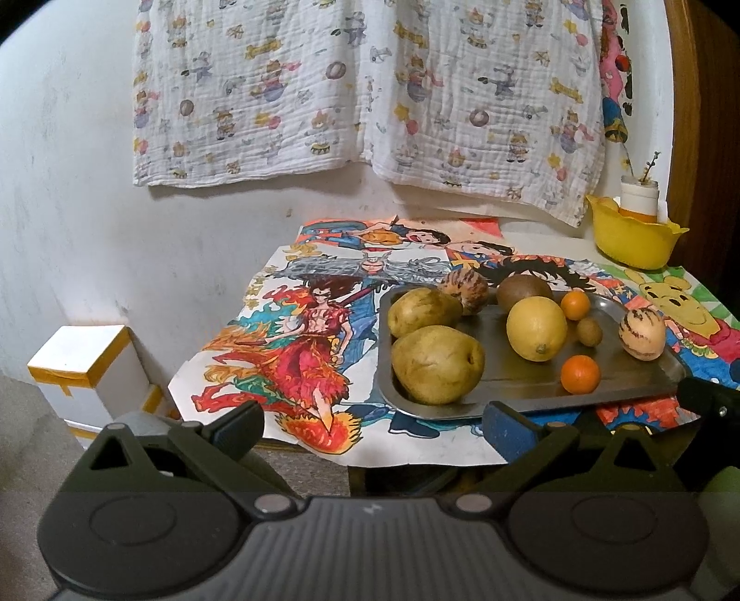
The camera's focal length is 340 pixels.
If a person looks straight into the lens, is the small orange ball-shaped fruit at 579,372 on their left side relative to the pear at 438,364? Yes
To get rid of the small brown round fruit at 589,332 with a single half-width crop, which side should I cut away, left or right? Right
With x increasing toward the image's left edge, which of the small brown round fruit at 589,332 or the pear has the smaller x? The small brown round fruit
